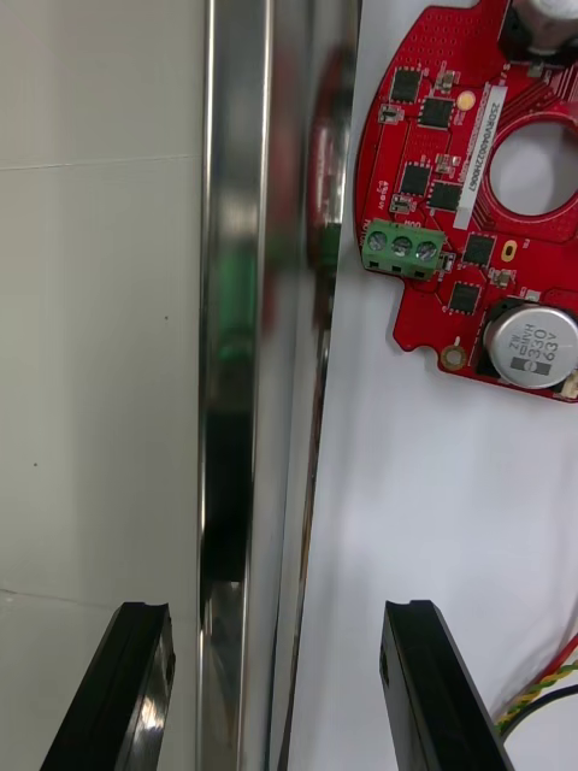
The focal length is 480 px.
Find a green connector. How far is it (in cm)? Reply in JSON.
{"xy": [388, 247], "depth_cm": 9.4}
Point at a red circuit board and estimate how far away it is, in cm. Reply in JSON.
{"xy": [544, 258], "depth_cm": 9.8}
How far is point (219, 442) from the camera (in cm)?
9.3
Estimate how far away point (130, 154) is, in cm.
11.3
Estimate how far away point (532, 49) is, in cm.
8.8
